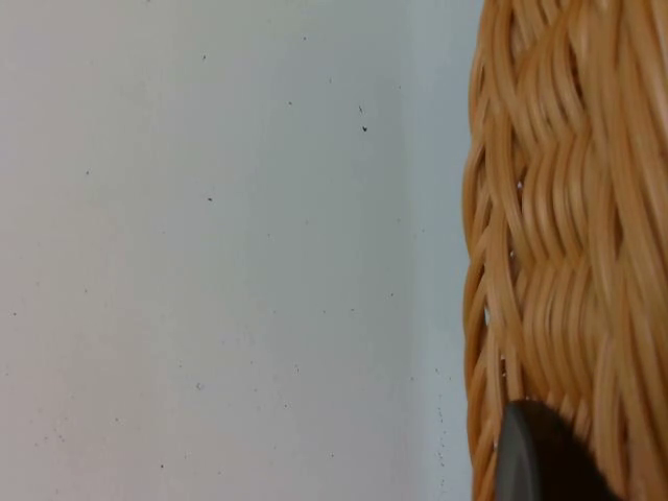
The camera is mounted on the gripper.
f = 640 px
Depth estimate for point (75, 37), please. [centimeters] Point (75, 37) is at a depth of 26.6 cm.
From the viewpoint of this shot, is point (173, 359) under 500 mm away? yep
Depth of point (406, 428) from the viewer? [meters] Point (406, 428) appears at a camera distance of 0.327 m.
